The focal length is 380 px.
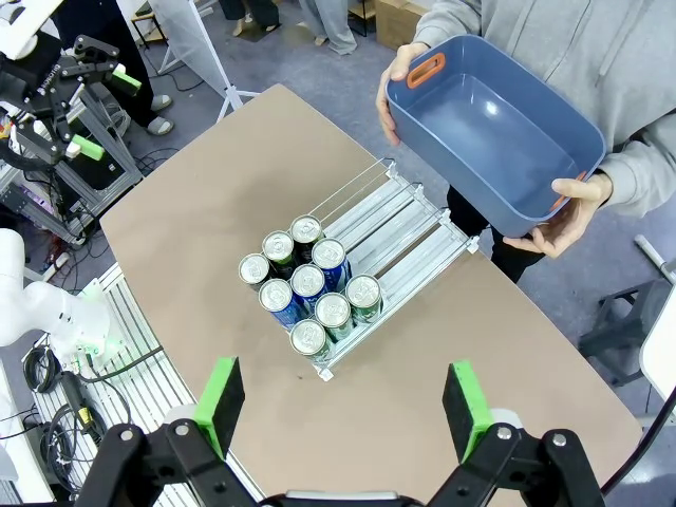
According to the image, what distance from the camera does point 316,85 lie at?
2080 mm

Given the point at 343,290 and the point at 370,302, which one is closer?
the point at 370,302

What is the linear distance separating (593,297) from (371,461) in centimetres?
147.7

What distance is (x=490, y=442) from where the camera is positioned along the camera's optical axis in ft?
0.29

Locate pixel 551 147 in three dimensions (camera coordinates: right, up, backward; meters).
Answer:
(0.328, 0.175, -0.500)

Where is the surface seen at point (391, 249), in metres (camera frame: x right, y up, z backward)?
(0.102, 0.022, -0.714)

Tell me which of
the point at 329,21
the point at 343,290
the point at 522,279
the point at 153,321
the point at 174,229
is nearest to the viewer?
the point at 343,290

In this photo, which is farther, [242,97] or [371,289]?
[242,97]

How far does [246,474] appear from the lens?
70.6 cm

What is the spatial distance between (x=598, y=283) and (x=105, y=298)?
1976 mm

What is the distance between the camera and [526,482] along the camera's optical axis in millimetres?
85

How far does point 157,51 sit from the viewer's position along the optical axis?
8.192ft

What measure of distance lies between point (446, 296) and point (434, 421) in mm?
227

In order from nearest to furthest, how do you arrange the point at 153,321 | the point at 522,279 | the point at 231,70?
the point at 153,321, the point at 522,279, the point at 231,70

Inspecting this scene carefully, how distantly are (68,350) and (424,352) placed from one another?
826 millimetres

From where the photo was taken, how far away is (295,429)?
617 millimetres

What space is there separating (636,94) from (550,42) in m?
0.14

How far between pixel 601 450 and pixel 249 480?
71.3cm

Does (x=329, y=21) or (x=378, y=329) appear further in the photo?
(x=329, y=21)

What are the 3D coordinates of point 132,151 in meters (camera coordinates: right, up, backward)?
(-1.275, 0.685, -2.065)

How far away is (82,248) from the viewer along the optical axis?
5.998ft

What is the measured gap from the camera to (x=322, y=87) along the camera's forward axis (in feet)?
6.78

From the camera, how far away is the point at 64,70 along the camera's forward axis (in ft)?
0.93
